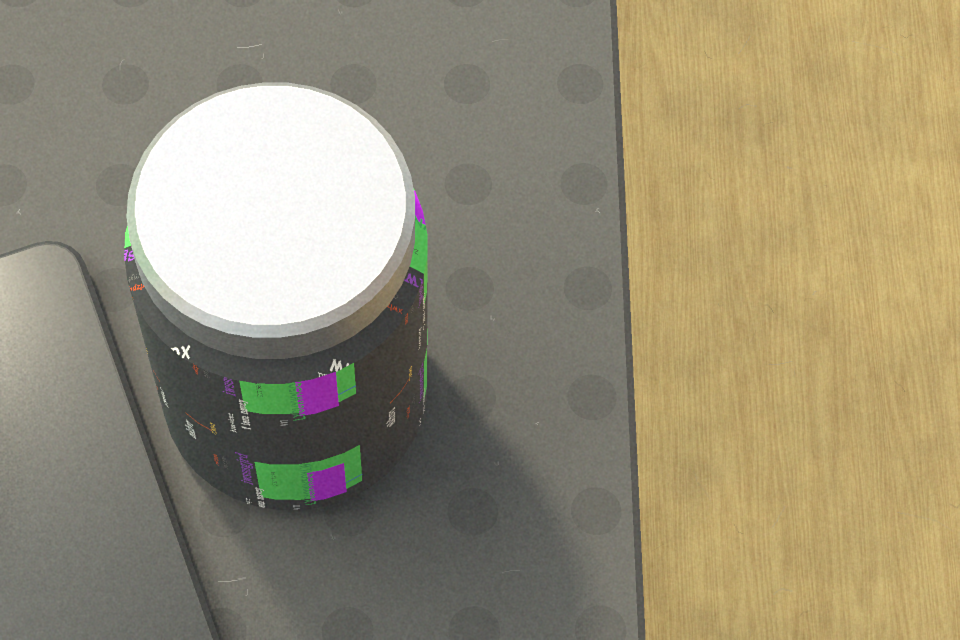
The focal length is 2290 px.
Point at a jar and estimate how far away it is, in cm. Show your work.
Pixel: (281, 293)
Edge pixels: (132, 296), (426, 296)
Span in pixels = 426 - 132 = 294 px
Physical span: about 6.4 cm
Depth = focal length * physical span / span in pixels = 2290 * 6.4 / 294 = 49.9 cm
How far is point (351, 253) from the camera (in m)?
0.478
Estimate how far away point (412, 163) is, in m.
0.606
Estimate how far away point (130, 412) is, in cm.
56.6
